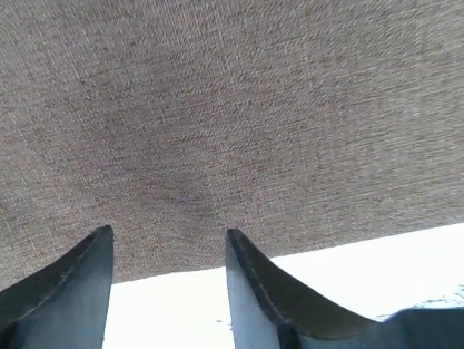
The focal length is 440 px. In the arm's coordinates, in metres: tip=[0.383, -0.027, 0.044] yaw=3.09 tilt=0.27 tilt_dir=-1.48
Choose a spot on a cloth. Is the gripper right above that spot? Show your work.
Cloth: at (309, 79)
Where the gripper would land: (174, 189)
Offset right in the image ≈ 0.046 m
Offset up in the image ≈ 0.046 m
Image right, in the arm's axes = (cos(yaw), sin(yaw)) = (cos(3.09), sin(3.09)) = (-0.999, 0.052)
Image up, in the arm's axes = (-sin(yaw), cos(yaw)) = (-0.052, -0.999)
Move = offset right × image right + offset up × image up = 0.046 × (-0.999, 0.052) + 0.046 × (-0.052, -0.999) = (-0.048, -0.044) m
Goal = tip + move = (0.383, -0.027) + (-0.048, -0.044) = (0.335, -0.071) m
Length of the move = √((-0.048)² + (-0.044)²) = 0.065 m
Lined up (within 0.02 m)? 0.065 ≥ 0.02, so no
